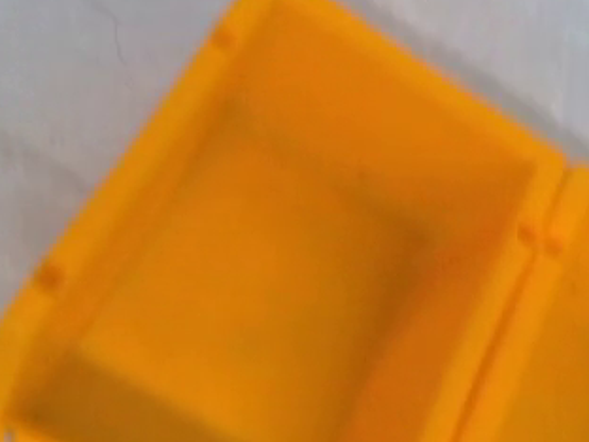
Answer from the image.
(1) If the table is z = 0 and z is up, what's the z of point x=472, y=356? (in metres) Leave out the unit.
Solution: 0.079
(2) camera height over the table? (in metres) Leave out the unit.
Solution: 0.271
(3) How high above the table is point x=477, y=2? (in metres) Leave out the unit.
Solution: 0.000
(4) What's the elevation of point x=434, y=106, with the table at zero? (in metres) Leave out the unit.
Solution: 0.075
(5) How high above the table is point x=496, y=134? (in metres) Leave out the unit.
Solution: 0.078
